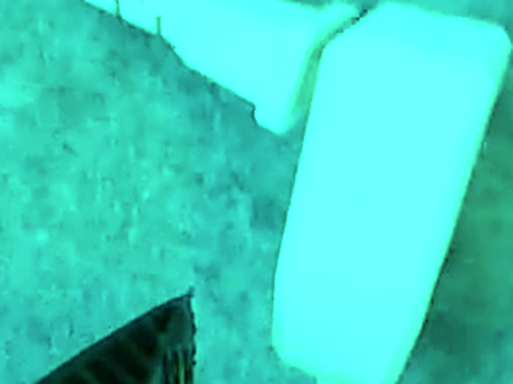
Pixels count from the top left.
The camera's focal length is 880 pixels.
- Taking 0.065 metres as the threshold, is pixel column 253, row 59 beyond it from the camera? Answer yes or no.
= Yes
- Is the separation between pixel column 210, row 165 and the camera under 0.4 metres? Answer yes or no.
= Yes
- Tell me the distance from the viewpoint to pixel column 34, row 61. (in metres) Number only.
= 0.153
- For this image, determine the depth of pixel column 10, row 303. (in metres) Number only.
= 0.170
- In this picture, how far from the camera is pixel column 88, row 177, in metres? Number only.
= 0.158
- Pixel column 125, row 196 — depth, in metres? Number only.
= 0.158
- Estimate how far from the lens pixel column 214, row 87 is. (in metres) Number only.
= 0.150
